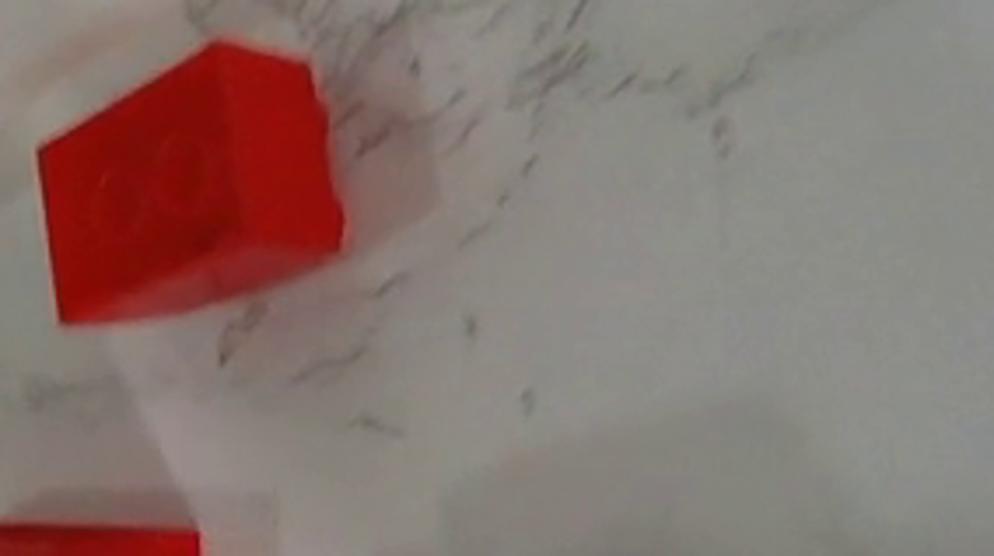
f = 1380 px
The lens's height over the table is 0.159 metres.
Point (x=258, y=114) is 0.019 metres above the table.
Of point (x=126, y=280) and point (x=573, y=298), point (x=126, y=280) is higher.
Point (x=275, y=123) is 0.015 metres above the table.
